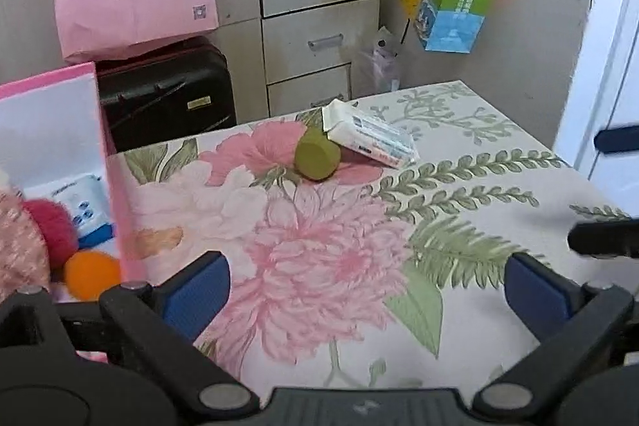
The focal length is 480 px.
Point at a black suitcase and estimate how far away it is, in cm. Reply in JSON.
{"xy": [164, 90], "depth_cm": 83.6}
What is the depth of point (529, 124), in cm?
89.9
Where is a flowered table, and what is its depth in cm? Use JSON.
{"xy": [357, 238], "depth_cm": 36.8}
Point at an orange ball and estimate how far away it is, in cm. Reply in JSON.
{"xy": [90, 274], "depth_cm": 27.1}
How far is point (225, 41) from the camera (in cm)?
109.5
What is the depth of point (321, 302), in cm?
31.6
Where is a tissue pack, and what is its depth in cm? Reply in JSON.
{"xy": [370, 135], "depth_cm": 41.3}
